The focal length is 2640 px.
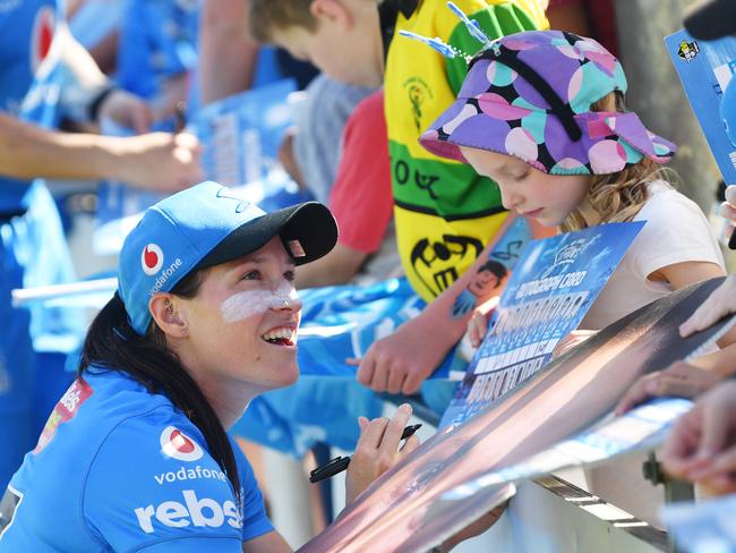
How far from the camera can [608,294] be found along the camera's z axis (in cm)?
443

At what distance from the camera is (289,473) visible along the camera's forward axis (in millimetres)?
8406

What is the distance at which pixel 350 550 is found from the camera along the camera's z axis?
347 cm

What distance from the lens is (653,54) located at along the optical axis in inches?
241

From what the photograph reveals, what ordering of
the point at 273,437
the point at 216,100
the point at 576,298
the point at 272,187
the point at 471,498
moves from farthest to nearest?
the point at 216,100, the point at 272,187, the point at 273,437, the point at 576,298, the point at 471,498

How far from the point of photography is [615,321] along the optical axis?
4.07m

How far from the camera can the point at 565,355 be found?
378cm

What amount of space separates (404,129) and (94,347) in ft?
4.40

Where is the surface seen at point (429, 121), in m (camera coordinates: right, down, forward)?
(0.13, -0.33, 5.67)

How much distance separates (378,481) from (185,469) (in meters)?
0.30

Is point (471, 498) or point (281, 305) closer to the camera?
point (471, 498)

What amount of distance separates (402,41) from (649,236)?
1663 millimetres

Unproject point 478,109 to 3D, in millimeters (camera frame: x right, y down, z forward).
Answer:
(193, -292, 4609)

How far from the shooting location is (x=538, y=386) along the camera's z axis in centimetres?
357

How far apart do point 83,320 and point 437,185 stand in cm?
254

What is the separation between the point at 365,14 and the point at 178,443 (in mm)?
2783

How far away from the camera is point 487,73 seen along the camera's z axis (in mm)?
4648

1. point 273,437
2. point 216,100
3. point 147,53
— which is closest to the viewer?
point 273,437

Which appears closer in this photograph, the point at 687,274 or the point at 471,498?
the point at 471,498

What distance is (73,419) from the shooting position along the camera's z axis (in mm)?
4309

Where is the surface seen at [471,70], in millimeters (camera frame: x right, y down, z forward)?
(187, -370, 4758)

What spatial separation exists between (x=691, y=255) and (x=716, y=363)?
1.13 metres
